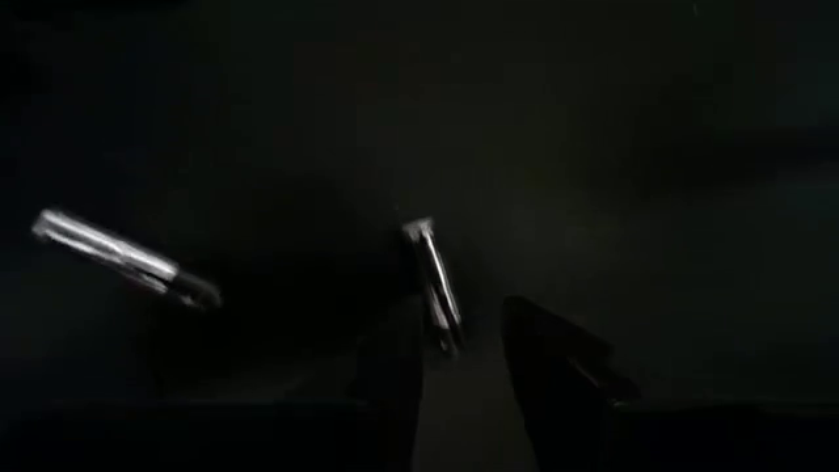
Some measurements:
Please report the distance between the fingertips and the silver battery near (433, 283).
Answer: 2.2cm
